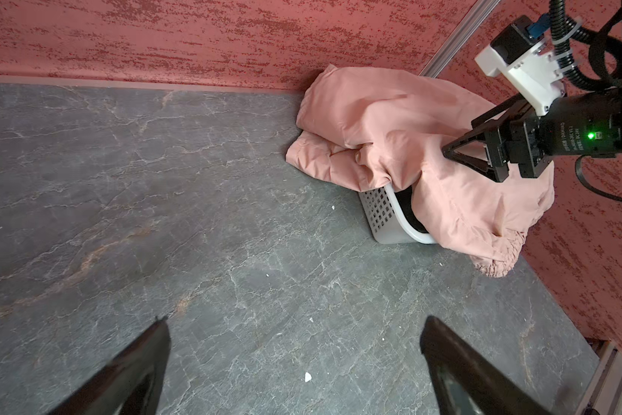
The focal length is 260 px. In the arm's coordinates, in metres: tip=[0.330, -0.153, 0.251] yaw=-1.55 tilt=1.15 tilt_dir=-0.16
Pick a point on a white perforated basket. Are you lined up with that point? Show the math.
White perforated basket: at (384, 213)
Spot straight below the gripper: (213, 375)
Gap right in the image ≈ 0.226 m
Gap up in the image ≈ 0.199 m
Image right, in the arm's axes = (cos(yaw), sin(yaw)) = (cos(-1.55), sin(-1.55)) = (0.021, -1.000)
Image up, in the arm's axes = (-sin(yaw), cos(yaw)) = (1.000, 0.021)
Move = gap right × image right + gap up × image up = 0.226 × (0.021, -1.000) + 0.199 × (1.000, 0.021) = (0.204, -0.222) m
New position = tip + move = (0.330, -0.153) + (0.204, -0.222) = (0.534, -0.375) m
Length of the move = √(0.204² + (-0.222)²) = 0.301 m
Lined up (within 0.02 m)? 0.301 ≥ 0.02, so no
